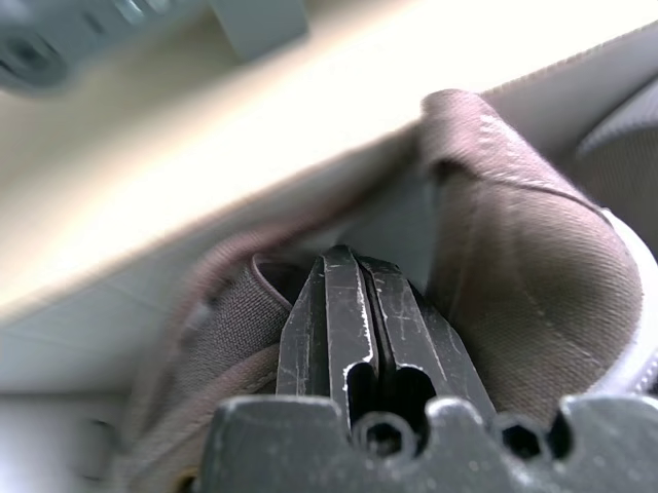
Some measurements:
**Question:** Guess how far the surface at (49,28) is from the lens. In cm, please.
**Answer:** 13.1 centimeters.

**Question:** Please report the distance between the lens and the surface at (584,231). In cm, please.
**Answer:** 6.8 centimeters.

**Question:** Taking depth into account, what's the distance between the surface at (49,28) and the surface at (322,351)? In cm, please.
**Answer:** 14.3 centimeters.

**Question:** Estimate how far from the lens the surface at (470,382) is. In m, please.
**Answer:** 0.062 meters.

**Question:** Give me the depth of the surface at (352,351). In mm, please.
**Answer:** 61 millimeters.

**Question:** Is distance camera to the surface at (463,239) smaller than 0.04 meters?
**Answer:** No.

